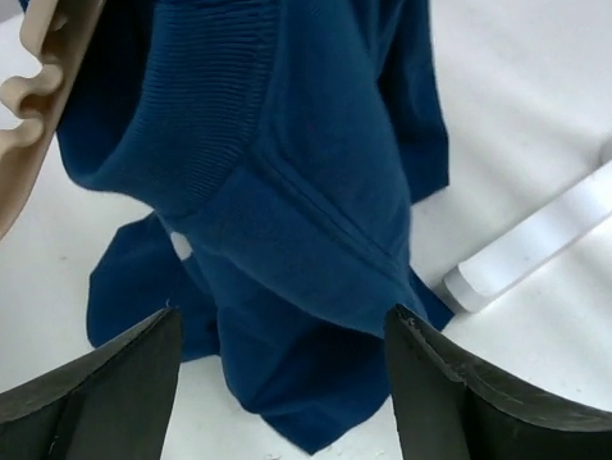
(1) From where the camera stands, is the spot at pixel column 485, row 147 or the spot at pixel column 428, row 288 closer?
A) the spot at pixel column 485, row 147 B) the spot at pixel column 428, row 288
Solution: B
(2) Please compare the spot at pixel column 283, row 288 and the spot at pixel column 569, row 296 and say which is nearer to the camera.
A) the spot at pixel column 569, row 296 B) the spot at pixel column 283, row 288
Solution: B
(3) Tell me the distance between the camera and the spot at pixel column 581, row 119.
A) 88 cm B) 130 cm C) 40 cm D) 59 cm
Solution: C
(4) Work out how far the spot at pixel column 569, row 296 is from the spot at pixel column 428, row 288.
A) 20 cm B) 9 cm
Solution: B
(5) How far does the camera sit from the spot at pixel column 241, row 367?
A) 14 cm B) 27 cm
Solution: B
